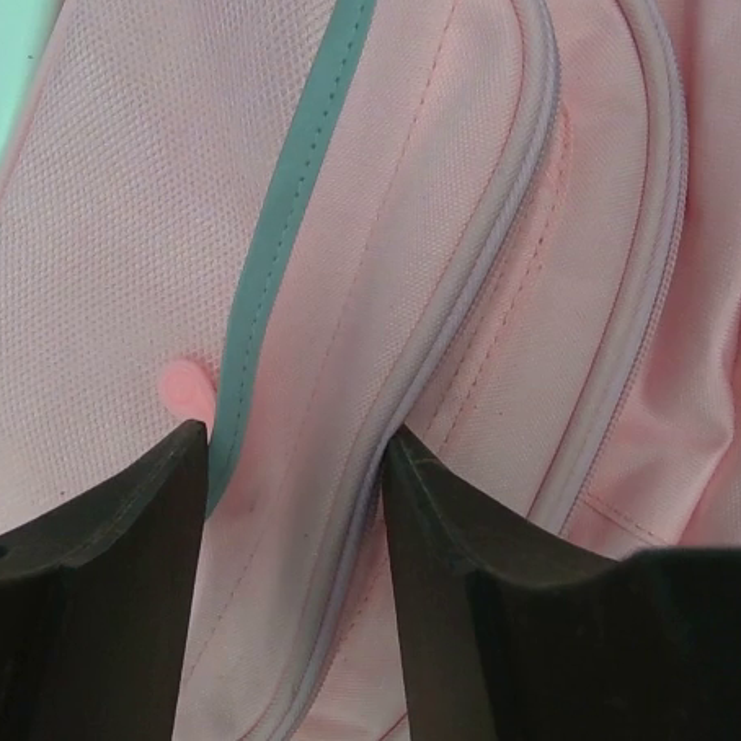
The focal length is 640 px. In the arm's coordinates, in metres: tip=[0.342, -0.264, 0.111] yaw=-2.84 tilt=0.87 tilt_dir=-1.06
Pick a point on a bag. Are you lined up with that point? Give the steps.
Bag: at (501, 206)
Where the gripper would land, going straight down: (295, 437)
Error right in the picture ≈ 0.046 m
Error up in the picture ≈ 0.050 m
Picture right, in the arm's axes = (cos(yaw), sin(yaw)) = (cos(-2.84), sin(-2.84)) = (-0.955, -0.297)
Picture up, in the arm's axes = (-sin(yaw), cos(yaw)) = (0.297, -0.955)
Move = error right · picture right + error up · picture up = 0.046 · (-0.955, -0.297) + 0.050 · (0.297, -0.955) = (-0.029, -0.061) m
New position = tip + move = (0.342, -0.264) + (-0.029, -0.061) = (0.313, -0.325) m
Length of the move = √((-0.029)² + (-0.061)²) = 0.068 m
Lined up (within 0.02 m)? 0.068 ≥ 0.02, so no
